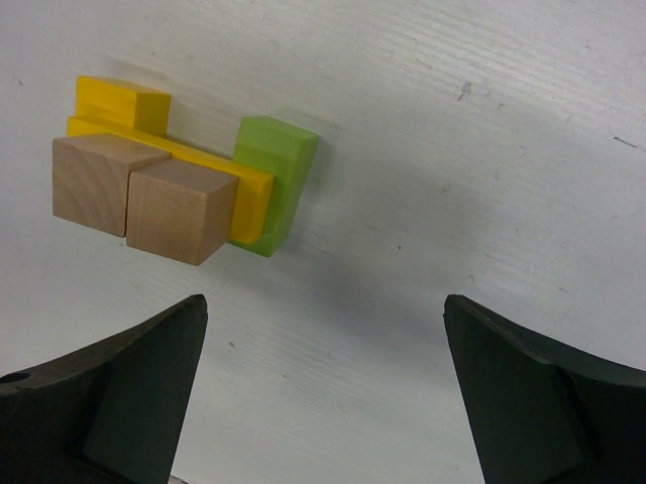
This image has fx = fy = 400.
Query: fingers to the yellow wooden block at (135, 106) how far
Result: My estimate: 10.0 centimeters.
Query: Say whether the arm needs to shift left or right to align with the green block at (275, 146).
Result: The answer is left.
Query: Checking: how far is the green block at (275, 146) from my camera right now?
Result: Depth: 14.2 centimeters.
